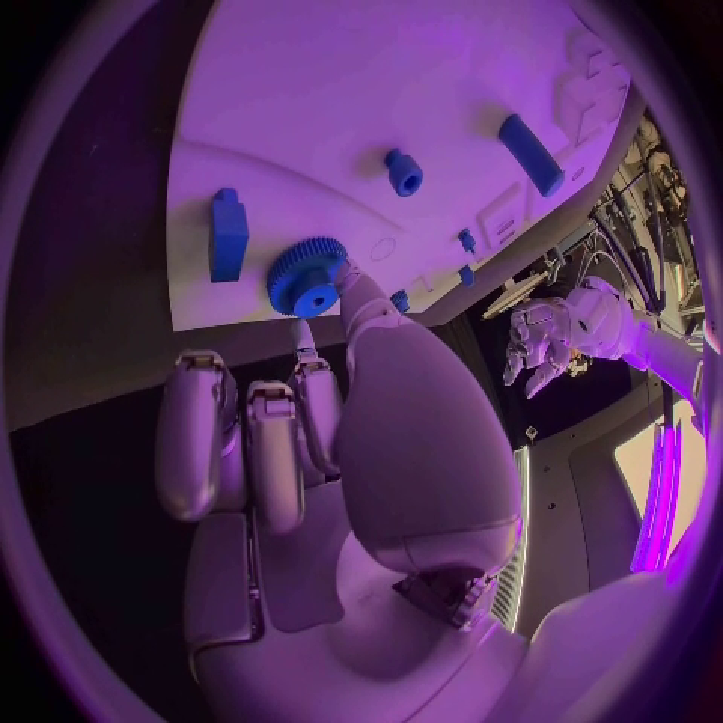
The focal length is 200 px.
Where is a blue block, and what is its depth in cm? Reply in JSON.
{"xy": [228, 234], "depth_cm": 5.7}
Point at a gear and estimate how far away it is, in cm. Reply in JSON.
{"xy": [308, 279], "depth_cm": 11.8}
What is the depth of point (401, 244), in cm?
15.9
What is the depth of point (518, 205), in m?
0.150
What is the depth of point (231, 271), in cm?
7.0
